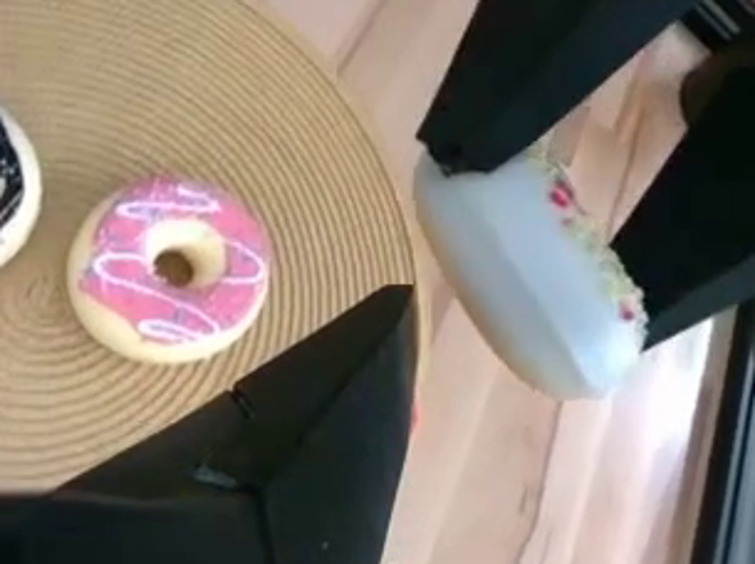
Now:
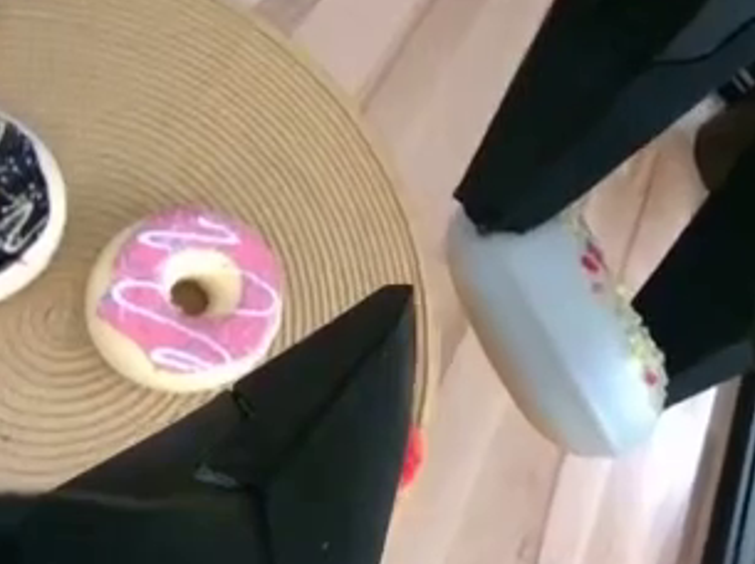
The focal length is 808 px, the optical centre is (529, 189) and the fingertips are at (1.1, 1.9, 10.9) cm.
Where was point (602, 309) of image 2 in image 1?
[573, 246]
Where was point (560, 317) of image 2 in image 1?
[532, 258]
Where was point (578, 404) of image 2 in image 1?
[555, 347]
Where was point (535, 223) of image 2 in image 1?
[502, 161]
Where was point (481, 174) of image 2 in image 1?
[441, 111]
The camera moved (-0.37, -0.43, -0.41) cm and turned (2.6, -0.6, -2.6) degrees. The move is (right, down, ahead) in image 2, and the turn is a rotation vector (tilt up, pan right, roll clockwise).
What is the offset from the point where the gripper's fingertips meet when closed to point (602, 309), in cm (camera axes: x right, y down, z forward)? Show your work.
In image 1: (573, 246)
Lens distortion: small
Without the rotation = (573, 246) rotated by (-2.6, 0.6, 2.6) degrees = (578, 285)
Disparity in x = 578 - 602 = -24 px
Pixels from centre = 578 - 529 = 49 px
Depth = (focal length × move right - pixels from centre × move ahead) / disparity = (808 × (-0.37) - 49 × (-0.41)) / (-24) = (-298.96 - (-20.09)) / (-24) = -278.87 / (-24) = 11.6 cm
Right of the camera = (x - centre x) × depth / focal length = (602 - 529) × 11.6 / 808 = 1.0 cm
Down from the camera = (y - centre y) × depth / focal length = (309 - 189) × 11.6 / 808 = 1.7 cm
Offset = (right, down, depth) - fingertips = (1.0, 1.7, 11.6) - (1.1, 1.9, 10.9) = (-0.1, -0.2, 0.7) cm
Would closing now pinch that exact spot? maybe
